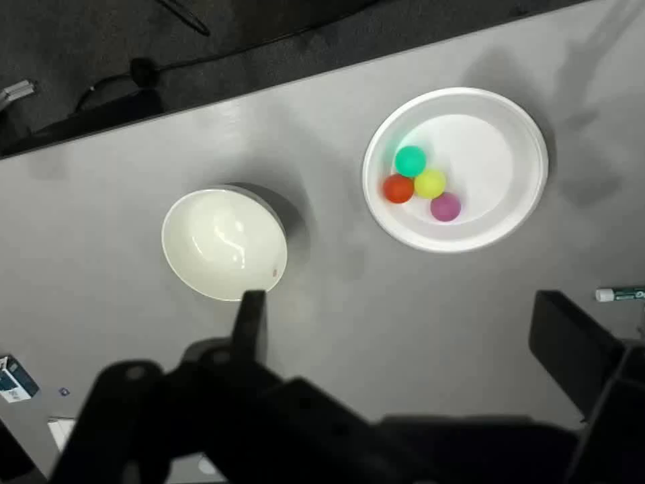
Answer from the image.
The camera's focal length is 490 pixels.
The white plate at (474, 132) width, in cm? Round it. 22 centimetres
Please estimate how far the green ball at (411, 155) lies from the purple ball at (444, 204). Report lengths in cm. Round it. 8 centimetres
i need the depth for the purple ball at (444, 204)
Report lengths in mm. 635 millimetres
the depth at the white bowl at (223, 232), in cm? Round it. 73 centimetres
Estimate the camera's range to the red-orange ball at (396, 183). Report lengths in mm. 629 millimetres
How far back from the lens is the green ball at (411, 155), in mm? 611 millimetres
